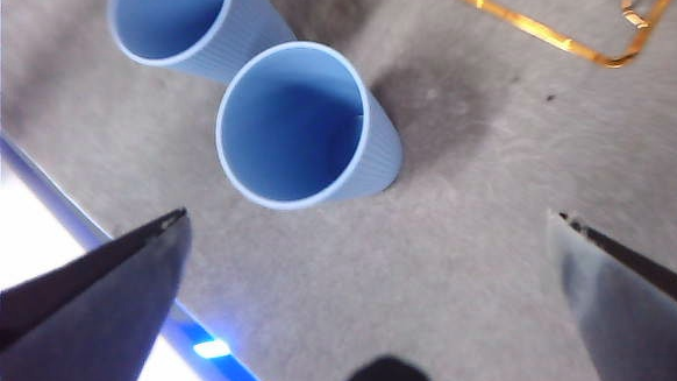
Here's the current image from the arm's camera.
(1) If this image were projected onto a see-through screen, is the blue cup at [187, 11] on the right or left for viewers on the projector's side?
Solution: Left
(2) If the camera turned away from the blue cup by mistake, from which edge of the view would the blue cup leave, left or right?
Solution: Left
